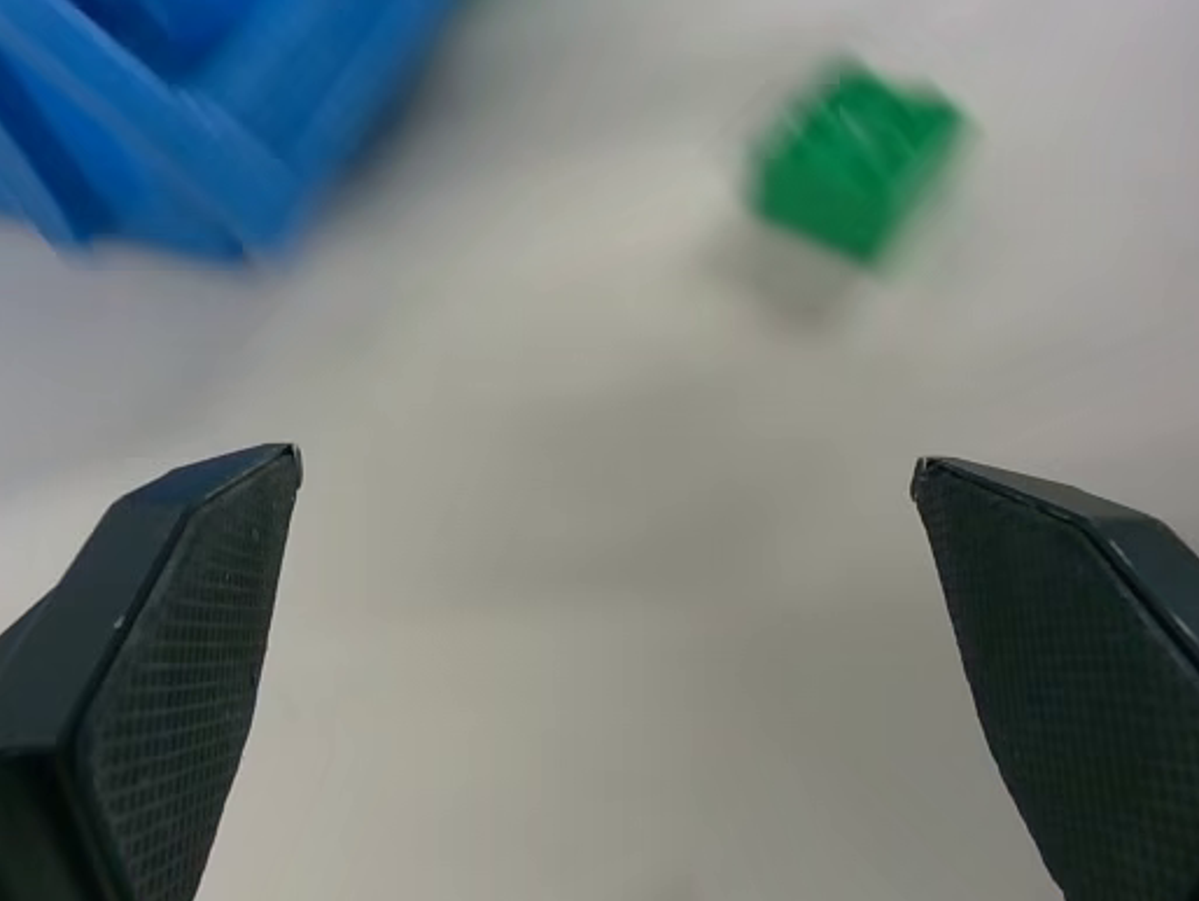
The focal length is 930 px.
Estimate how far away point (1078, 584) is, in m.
0.073
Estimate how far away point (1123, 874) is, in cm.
6.7
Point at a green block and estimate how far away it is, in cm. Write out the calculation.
Location: (857, 159)
Endpoints: (793, 235), (904, 82)
Size in pixels = √((904 − 793)² + (235 − 82)²) = 189 px
Real size ≈ 3.9 cm
Distance = focal length × real size ÷ size in pixels = 930 × 3.9 ÷ 189 = 19.2 cm
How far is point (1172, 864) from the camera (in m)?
0.062
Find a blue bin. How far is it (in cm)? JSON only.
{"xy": [99, 71], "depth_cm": 17.0}
